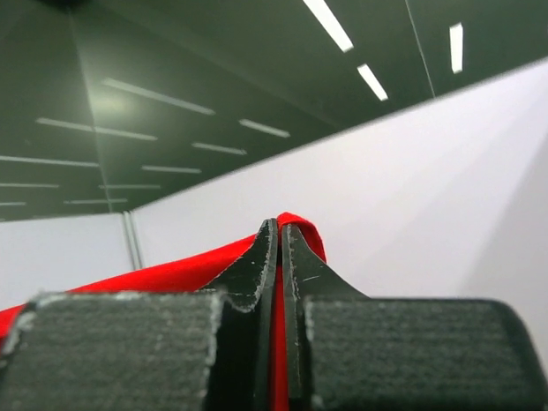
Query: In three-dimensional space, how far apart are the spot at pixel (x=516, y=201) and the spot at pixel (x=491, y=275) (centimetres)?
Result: 12.8 cm
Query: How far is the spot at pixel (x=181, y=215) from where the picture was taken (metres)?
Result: 0.953 m
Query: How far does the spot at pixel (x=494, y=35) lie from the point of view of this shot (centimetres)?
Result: 74.2 cm
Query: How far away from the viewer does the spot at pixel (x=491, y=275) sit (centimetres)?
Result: 53.4 cm
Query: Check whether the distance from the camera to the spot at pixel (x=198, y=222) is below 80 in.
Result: yep
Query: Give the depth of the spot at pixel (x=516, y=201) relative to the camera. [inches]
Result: 20.1 in
